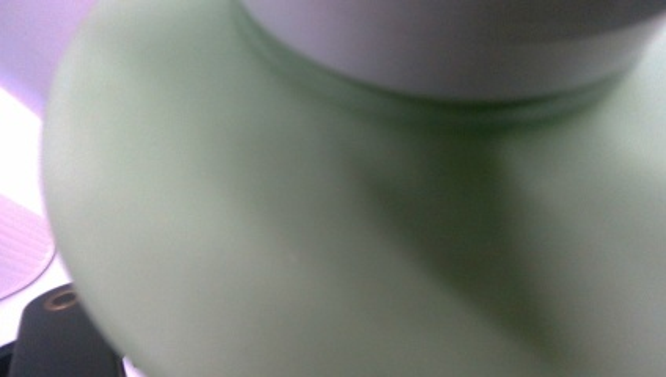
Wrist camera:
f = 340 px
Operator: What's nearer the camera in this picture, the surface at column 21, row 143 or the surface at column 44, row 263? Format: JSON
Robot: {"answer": "surface at column 44, row 263"}
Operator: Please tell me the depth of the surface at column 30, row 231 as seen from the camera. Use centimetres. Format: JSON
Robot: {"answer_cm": 22.7}
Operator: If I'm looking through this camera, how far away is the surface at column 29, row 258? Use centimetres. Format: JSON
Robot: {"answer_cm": 21.9}
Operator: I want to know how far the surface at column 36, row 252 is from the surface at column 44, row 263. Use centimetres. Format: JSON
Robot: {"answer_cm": 1.1}
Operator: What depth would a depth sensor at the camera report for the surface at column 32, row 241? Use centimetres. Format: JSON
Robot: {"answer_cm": 22.4}
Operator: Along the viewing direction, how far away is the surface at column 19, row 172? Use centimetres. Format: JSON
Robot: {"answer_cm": 25.2}
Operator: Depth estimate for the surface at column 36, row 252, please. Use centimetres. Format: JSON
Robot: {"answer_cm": 22.1}
